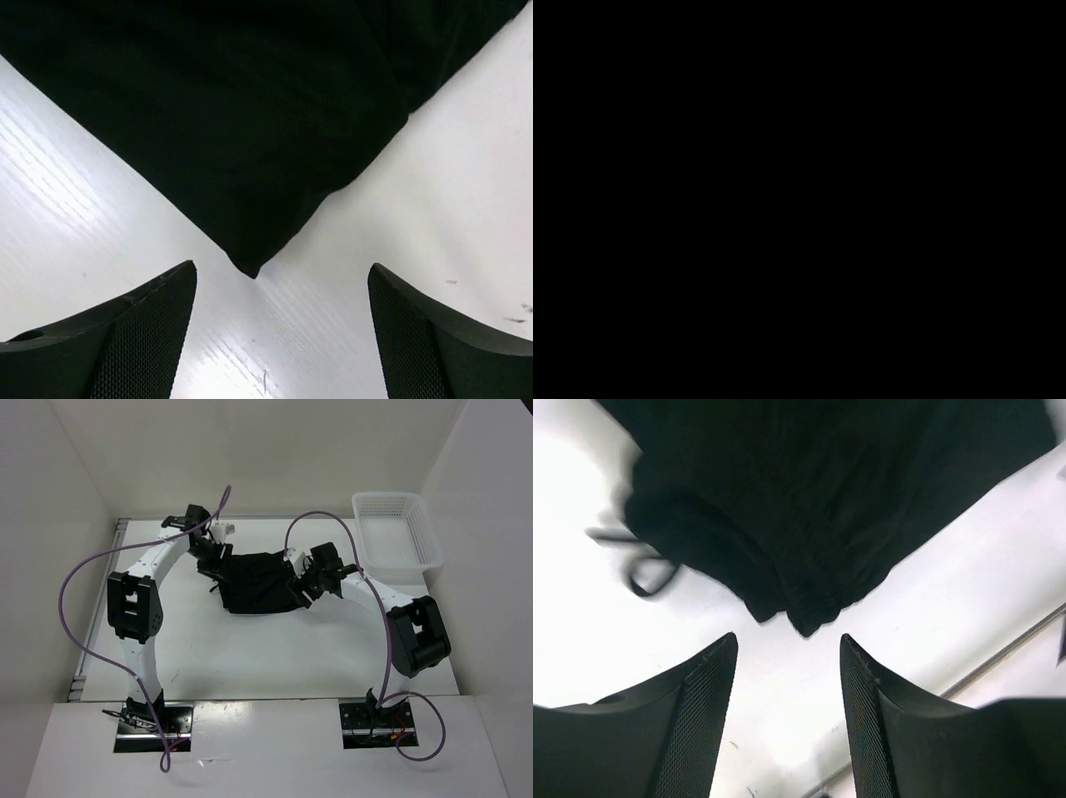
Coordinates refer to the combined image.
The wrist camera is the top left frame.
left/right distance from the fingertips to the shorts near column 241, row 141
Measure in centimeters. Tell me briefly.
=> Roughly 2.2 centimetres left for the shorts near column 241, row 141.
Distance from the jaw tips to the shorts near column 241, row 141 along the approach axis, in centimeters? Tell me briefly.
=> Approximately 6.7 centimetres.
